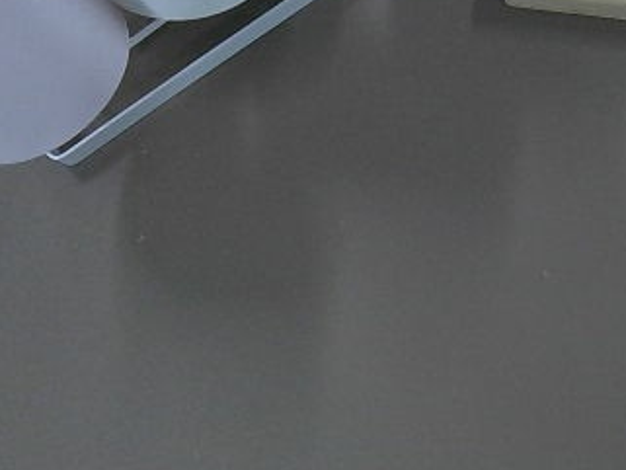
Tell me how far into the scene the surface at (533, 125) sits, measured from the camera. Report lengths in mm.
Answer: I'd estimate 381 mm.
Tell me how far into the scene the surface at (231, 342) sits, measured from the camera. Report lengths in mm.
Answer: I'd estimate 399 mm.
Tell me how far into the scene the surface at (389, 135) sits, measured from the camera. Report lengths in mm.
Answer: I'd estimate 394 mm.
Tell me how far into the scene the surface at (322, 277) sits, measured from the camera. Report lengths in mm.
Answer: I'd estimate 393 mm.
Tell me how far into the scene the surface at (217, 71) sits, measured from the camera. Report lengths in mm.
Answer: I'd estimate 414 mm.
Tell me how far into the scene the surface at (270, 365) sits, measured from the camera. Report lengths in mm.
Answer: I'd estimate 394 mm.
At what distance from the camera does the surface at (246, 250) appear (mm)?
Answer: Looks like 402 mm.
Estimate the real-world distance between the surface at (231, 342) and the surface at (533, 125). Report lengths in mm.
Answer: They're about 160 mm apart.
